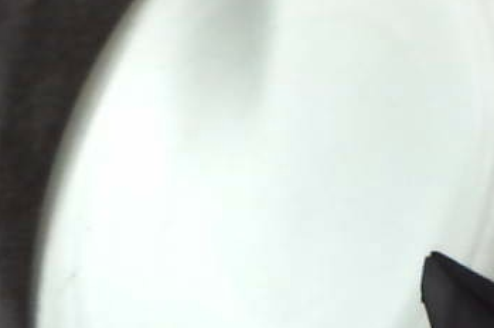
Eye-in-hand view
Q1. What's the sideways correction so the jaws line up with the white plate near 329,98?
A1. Right by 4.1 centimetres

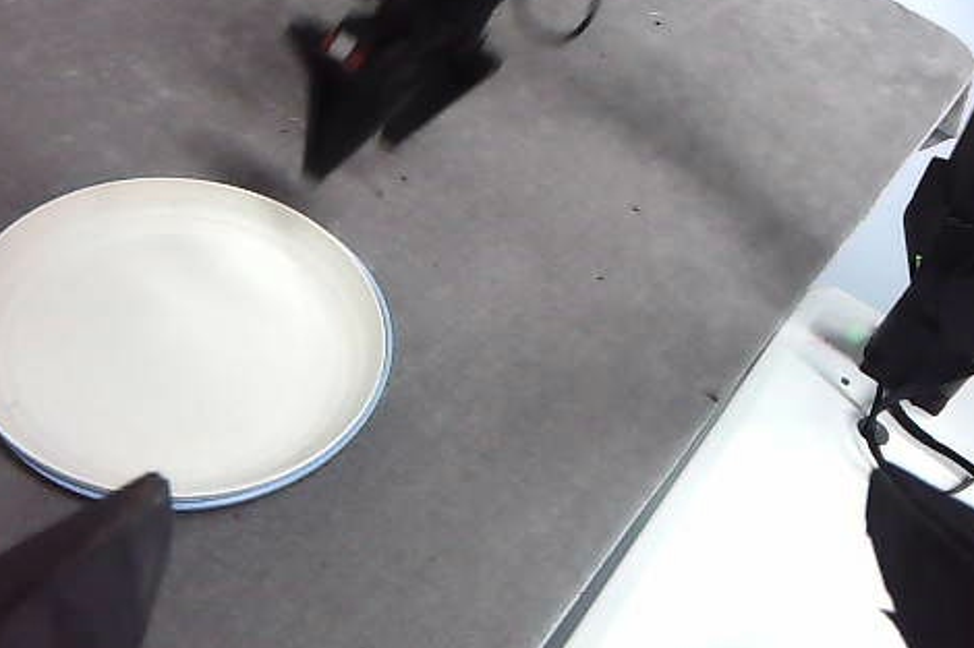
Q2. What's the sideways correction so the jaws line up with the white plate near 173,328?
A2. Left by 19.0 centimetres

